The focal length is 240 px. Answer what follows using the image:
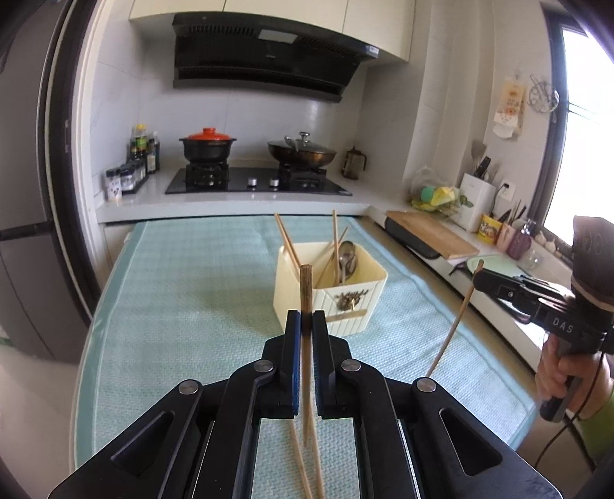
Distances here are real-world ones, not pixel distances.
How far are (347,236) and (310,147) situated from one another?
0.452 m

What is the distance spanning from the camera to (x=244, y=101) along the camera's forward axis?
1.070m

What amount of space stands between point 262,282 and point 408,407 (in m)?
0.472

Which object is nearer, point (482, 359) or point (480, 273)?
point (480, 273)

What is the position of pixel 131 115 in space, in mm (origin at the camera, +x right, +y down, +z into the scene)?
(-814, -634, 790)

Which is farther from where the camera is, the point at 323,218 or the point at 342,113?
the point at 342,113

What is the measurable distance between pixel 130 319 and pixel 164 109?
1089 millimetres

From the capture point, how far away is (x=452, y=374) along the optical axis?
35.2 cm

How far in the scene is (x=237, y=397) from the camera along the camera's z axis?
63 millimetres

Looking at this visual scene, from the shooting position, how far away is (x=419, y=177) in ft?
3.389

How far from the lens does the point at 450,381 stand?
1.112ft

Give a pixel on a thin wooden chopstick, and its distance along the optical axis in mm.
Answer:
(306,294), 138 mm

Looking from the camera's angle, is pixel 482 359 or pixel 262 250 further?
pixel 262 250

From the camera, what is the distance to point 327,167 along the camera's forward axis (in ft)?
4.673

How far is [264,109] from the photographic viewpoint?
1.130 m

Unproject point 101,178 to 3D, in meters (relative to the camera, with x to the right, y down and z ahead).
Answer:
(-0.709, -0.251, 0.590)

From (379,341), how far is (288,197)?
0.609 m

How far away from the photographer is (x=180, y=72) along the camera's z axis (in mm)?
790

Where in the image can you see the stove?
[259, 180]
